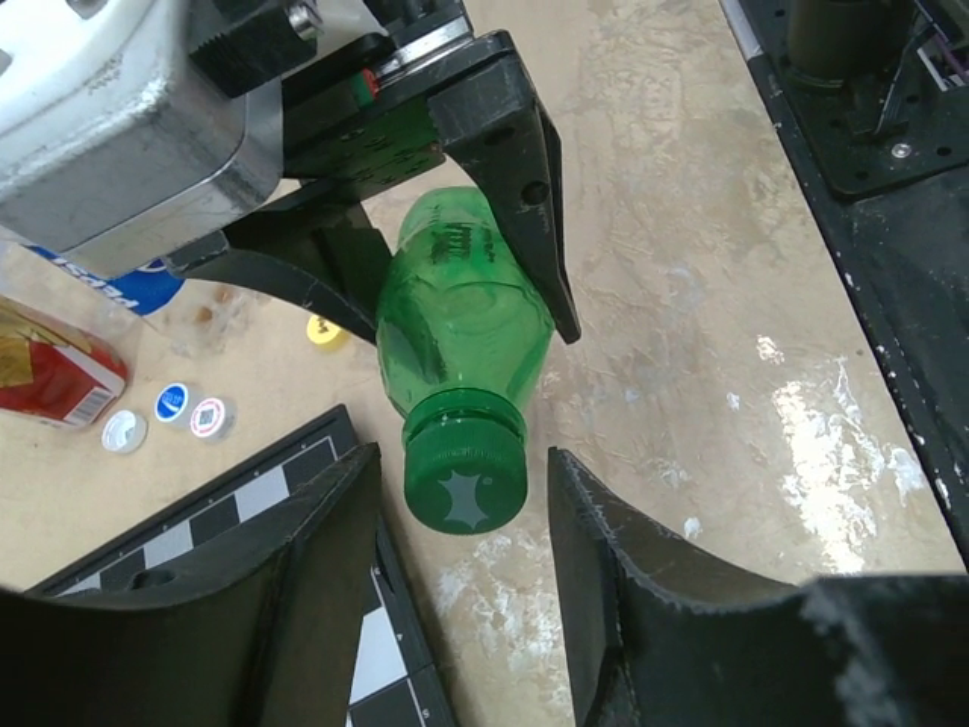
Input: Going to the white cap near (126, 430) and then back again, does the gripper move leftward first, in the camera's view?
Output: Yes
Input: Suppose the image is a map with north at the top. Is the white cap near (126, 430) north of the green bottle near (462, 318)?
Output: No
Input: If the image were rotated 180 degrees, which side would the white cap near (126, 430) be on, left or right?
Output: Right
